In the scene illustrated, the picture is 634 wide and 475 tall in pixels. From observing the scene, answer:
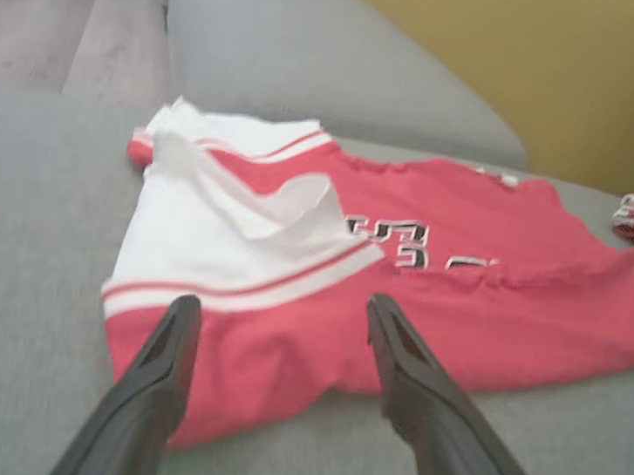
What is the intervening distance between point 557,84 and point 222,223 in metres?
0.783

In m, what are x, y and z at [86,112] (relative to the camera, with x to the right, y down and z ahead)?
(-0.176, -0.096, 0.318)

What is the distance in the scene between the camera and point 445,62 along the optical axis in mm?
1076

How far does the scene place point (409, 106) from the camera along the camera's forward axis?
674 mm

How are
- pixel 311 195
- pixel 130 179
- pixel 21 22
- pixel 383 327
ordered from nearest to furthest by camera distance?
pixel 383 327
pixel 311 195
pixel 130 179
pixel 21 22

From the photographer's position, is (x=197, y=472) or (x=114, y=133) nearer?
(x=197, y=472)

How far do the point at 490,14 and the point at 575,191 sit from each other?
57.1 cm

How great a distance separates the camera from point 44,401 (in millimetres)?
149

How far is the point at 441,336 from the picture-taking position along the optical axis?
0.230m

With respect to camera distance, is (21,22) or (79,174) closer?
(79,174)

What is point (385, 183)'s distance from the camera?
36.3 centimetres

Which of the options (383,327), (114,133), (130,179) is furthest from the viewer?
(114,133)

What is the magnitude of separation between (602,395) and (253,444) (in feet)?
0.720

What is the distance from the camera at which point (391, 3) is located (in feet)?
4.396

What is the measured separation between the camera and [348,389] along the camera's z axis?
0.180 m

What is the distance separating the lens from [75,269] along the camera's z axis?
0.197m

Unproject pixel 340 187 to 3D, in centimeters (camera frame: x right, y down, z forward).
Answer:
(1.7, -3.6, 32.3)

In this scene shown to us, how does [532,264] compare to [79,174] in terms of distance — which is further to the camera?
[532,264]

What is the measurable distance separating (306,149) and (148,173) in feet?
0.457

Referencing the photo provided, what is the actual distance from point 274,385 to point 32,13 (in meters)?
1.708

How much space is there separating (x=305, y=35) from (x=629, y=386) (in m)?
0.666

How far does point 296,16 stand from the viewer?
32.20 inches

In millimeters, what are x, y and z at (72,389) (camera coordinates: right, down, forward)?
(-96, 60, 156)
